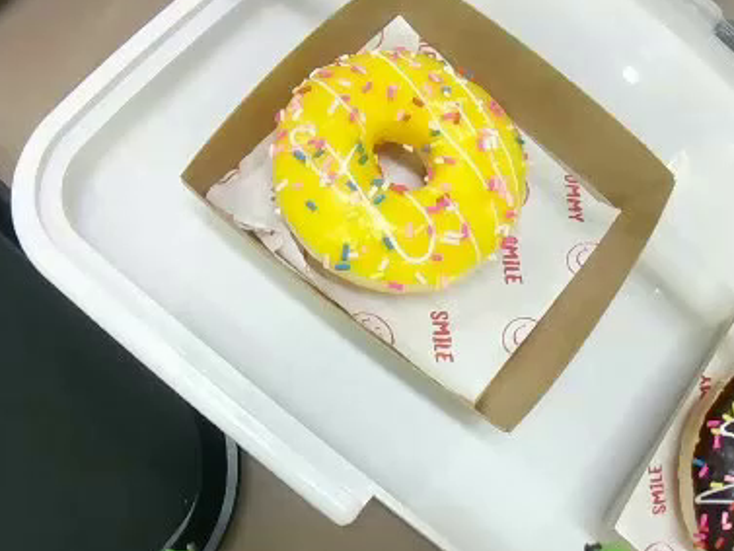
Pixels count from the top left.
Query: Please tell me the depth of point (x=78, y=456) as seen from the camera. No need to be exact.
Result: About 23 cm from the camera.
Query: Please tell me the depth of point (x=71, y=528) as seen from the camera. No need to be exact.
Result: About 22 cm from the camera.
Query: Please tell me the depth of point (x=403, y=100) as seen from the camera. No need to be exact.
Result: About 23 cm from the camera.
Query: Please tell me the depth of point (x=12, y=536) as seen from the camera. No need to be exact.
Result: About 22 cm from the camera.
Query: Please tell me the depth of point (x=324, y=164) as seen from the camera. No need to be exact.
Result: About 23 cm from the camera.
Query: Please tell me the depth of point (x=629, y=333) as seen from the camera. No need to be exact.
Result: About 24 cm from the camera.
